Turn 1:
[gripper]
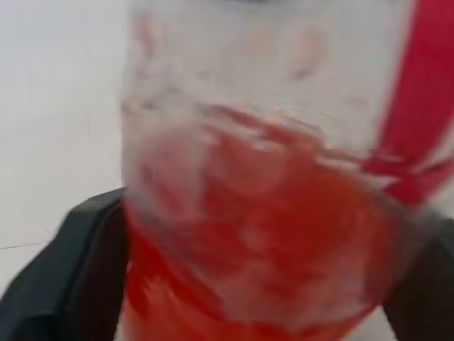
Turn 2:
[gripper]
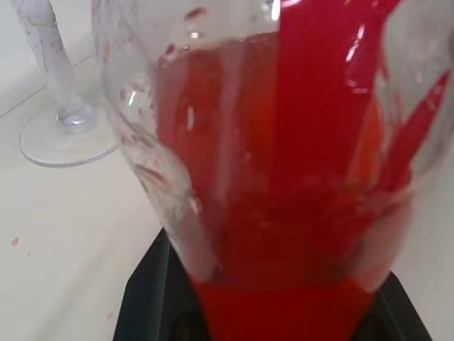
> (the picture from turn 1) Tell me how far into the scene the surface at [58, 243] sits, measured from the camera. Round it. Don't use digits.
Seven centimetres
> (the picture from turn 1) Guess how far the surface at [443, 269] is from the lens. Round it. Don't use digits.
Seven centimetres
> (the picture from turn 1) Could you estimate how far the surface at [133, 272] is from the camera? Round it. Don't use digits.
Eight centimetres
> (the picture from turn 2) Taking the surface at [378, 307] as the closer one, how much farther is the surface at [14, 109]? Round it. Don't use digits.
Twenty centimetres
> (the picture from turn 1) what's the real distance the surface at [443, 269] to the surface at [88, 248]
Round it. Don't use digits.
Six centimetres
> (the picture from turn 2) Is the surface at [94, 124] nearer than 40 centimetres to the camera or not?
Yep
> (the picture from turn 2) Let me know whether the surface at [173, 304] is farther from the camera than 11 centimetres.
Nope
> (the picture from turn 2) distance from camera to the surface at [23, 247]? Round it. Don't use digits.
Eighteen centimetres
